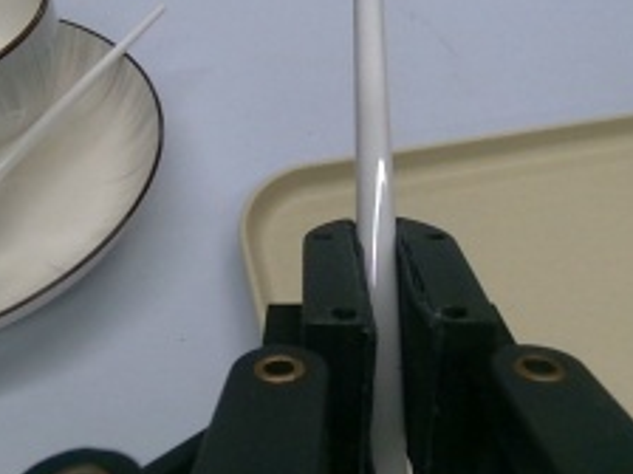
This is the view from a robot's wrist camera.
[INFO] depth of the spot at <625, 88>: 12.8 inches
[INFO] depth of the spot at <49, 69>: 9.1 inches
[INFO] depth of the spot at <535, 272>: 9.7 inches
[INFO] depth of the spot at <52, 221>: 9.6 inches
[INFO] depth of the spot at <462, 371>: 3.0 inches
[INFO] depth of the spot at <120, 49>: 10.5 inches
